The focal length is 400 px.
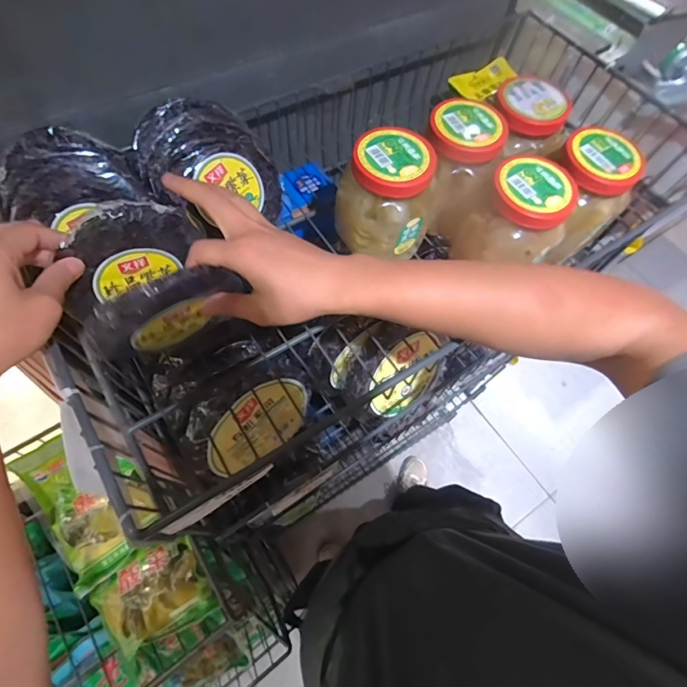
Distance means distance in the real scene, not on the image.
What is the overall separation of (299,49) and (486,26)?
34.6cm

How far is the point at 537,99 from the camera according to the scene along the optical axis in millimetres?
478

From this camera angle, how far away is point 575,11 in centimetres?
121.5

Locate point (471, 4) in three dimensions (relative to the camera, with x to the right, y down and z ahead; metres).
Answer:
(0.189, -0.501, 0.596)

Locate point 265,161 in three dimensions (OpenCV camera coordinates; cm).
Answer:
(-9.3, -21.8, 48.2)

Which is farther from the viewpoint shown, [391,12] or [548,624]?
[391,12]

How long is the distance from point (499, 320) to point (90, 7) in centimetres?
50.7

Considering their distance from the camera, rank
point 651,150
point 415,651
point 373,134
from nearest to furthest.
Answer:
point 415,651 < point 373,134 < point 651,150

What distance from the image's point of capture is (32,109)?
16.42 inches

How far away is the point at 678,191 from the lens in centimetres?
62.2

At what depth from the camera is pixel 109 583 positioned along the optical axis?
544mm

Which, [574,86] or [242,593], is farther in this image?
[242,593]

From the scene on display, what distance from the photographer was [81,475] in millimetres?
311

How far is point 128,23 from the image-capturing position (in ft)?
1.422

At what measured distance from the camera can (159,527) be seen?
0.309 metres

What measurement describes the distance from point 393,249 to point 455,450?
1.300 meters

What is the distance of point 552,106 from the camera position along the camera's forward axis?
47.5cm

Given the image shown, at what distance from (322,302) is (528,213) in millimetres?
233

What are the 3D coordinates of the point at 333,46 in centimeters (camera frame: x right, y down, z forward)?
(-1.4, -39.0, 52.9)

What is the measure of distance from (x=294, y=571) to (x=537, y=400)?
113.3 cm

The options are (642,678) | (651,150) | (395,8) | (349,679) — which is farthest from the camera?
(651,150)

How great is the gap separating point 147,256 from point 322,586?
50.6cm

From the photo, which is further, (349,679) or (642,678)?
(349,679)
